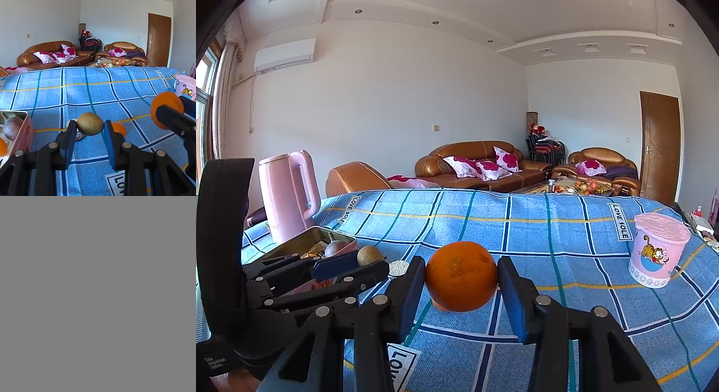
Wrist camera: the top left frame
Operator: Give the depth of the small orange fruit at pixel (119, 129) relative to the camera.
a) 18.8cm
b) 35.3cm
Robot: a
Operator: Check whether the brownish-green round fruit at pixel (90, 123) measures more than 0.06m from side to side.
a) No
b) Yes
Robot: a
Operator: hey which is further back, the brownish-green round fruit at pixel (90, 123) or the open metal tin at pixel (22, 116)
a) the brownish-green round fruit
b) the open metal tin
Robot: b
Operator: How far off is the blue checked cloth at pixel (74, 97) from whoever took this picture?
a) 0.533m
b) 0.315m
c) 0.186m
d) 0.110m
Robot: b
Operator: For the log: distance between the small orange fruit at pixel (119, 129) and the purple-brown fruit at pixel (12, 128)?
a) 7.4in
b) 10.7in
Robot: a
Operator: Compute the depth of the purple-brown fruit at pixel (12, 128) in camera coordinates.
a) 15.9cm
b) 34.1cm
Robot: a
